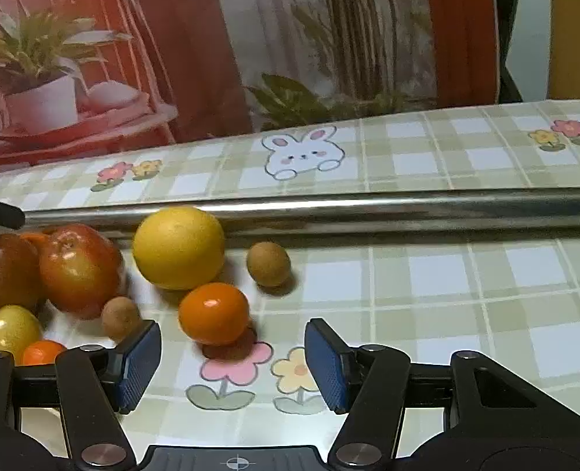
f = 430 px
closer to viewer the spot at (311, 4) vs the spot at (250, 266) - the spot at (250, 266)
closer to viewer the spot at (153, 237) vs the spot at (358, 125) - the spot at (153, 237)
closer to viewer the spot at (321, 269) vs the spot at (279, 153) - the spot at (321, 269)
the spot at (127, 266) distance from lens - 306 millimetres
